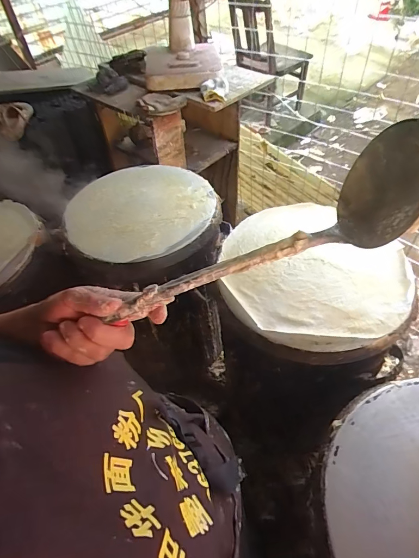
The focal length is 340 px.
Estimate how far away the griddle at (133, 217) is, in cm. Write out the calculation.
Endpoints: (63, 219), (222, 219)
True size ≈ 40.2 cm
Size in the image = 222 - 63 = 159 px
Distance from the camera = focal length * true size / size in the image = 340 * 40.2 / 159 = 86.0 cm
